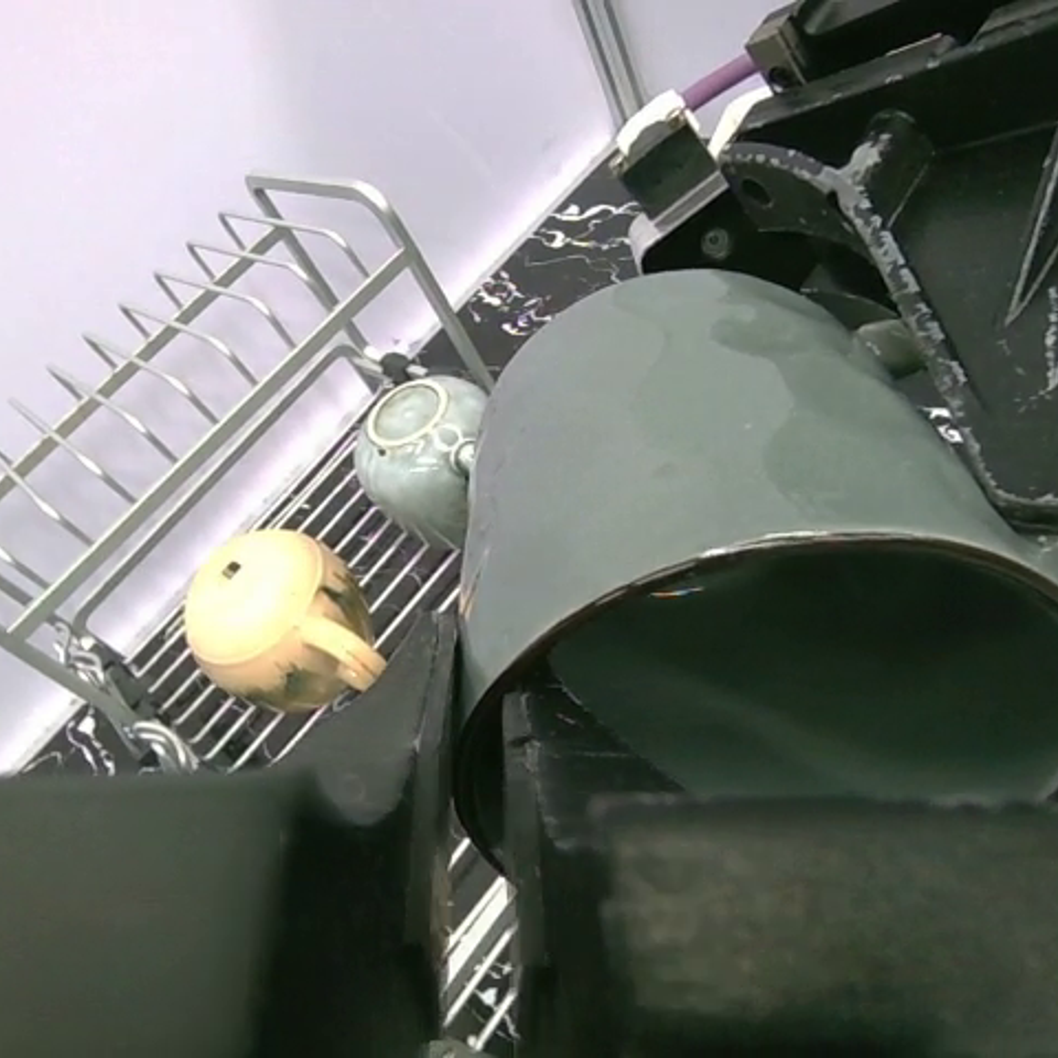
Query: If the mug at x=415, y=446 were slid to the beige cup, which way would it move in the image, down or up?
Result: down
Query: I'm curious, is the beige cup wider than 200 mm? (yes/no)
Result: no
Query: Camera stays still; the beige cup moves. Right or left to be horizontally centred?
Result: right
